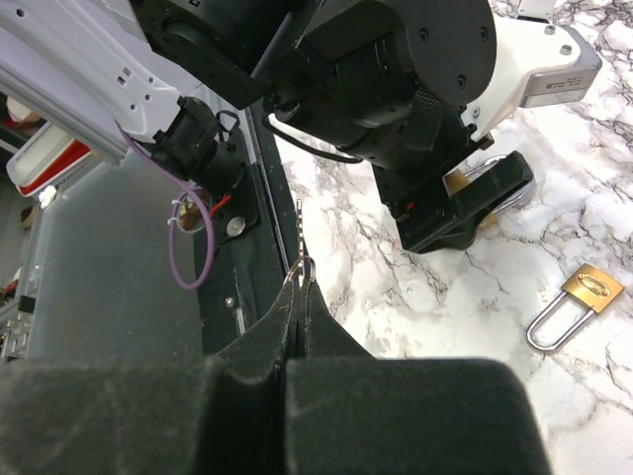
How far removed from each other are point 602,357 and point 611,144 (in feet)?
0.586

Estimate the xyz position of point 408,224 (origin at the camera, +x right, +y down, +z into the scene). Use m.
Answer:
(0.068, -0.012, 0.295)

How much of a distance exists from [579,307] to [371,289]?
0.170 meters

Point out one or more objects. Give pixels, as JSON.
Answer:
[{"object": "thin metal key", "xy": [300, 237]}]

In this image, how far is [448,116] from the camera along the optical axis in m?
0.257

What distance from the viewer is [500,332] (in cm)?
30.6

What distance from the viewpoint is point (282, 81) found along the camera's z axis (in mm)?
202

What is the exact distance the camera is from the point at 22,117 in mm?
1969

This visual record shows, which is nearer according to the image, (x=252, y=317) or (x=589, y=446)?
(x=589, y=446)

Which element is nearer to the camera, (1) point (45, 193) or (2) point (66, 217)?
(2) point (66, 217)

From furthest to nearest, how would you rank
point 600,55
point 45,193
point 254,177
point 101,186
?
point 45,193 > point 101,186 > point 254,177 > point 600,55

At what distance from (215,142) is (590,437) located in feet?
1.548

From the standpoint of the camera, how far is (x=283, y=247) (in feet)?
1.521

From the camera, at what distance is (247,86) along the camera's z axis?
7.81 inches

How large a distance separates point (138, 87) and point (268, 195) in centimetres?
19.6

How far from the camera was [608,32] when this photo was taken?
368 millimetres

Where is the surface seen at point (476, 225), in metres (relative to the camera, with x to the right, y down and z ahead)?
(0.123, -0.011, 0.304)

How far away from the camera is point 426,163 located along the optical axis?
268 mm
